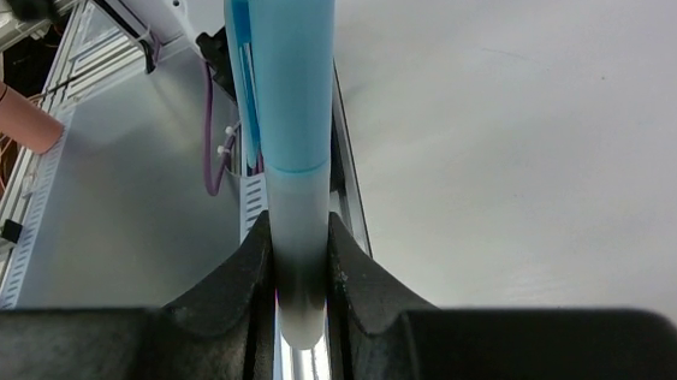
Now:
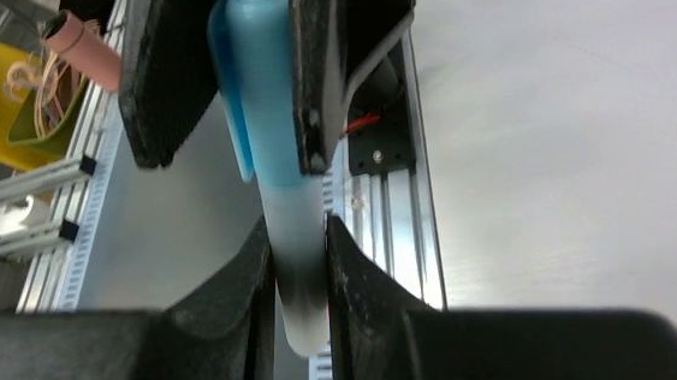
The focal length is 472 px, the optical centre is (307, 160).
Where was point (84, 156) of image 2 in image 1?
[8, 221]
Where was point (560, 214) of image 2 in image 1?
[495, 215]
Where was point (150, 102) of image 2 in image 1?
moved
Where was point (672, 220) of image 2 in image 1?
[607, 204]
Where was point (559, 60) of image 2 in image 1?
[477, 64]
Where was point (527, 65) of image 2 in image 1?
[447, 73]
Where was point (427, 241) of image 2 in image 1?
hidden
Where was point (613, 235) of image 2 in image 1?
[551, 228]
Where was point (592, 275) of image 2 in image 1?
[535, 275]
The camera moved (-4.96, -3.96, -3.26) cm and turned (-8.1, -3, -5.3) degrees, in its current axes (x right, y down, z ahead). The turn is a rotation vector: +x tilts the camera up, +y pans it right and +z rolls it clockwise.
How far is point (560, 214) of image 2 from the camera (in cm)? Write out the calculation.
Same point in image 1: (495, 215)
Lens distortion: small
With the camera's turn undone = (495, 215) rotated by (8.1, 3, 5.3) degrees = (519, 167)
Disparity in y = 167 − 214 = -47 px
Pixels from centre = 167 − 160 = 7 px
Depth = (focal length × move down − pixels from centre × move ahead) ÷ disparity = (472 × (-3.96) − 7 × (-3.26)) ÷ (-47) = (-1869.12 − (-22.82)) ÷ (-47) = -1846.3 ÷ (-47) = 39.3 cm
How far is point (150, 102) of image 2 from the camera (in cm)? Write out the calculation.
Same point in image 1: it moved, so can't triangulate
Depth by eye ≈ 6.7 cm
